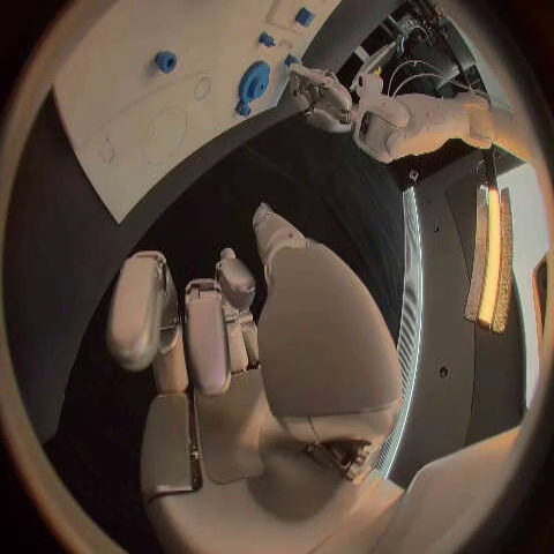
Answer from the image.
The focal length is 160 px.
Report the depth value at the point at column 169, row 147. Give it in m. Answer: I'd estimate 0.149 metres.
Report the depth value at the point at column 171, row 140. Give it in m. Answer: I'd estimate 0.144 metres.
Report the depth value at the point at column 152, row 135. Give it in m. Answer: I'd estimate 0.113 metres.
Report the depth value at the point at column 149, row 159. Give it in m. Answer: I'd estimate 0.132 metres.
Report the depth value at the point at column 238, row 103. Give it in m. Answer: I'd estimate 0.199 metres.
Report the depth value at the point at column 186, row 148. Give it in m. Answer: I'd estimate 0.182 metres.
